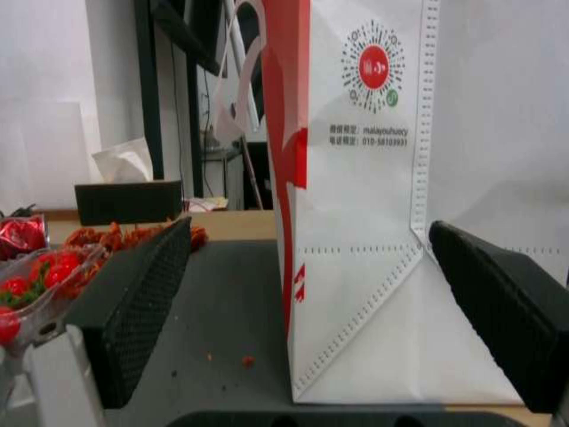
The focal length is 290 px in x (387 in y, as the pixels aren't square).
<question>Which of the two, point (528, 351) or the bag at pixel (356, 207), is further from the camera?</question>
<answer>bag at pixel (356, 207)</answer>
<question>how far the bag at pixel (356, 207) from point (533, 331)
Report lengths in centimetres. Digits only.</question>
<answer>12.3</answer>
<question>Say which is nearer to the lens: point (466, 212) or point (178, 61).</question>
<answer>point (466, 212)</answer>
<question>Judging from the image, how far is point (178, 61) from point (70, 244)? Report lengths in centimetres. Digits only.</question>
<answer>78.9</answer>
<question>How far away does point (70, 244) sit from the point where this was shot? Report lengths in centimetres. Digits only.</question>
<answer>47.7</answer>
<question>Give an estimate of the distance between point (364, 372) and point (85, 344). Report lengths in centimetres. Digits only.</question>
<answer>18.5</answer>
